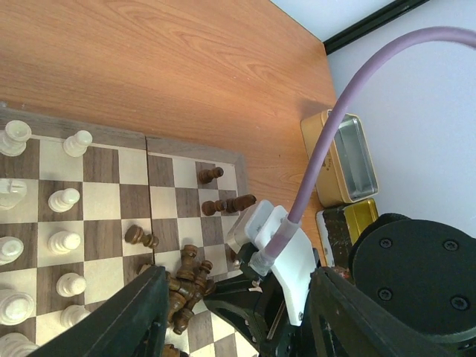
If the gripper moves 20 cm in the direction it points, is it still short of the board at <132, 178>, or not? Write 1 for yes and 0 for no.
0
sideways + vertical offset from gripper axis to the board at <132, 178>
It's 9.5 cm left and 3.7 cm down in the gripper's frame.
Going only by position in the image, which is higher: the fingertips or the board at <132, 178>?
The board at <132, 178> is higher in the image.
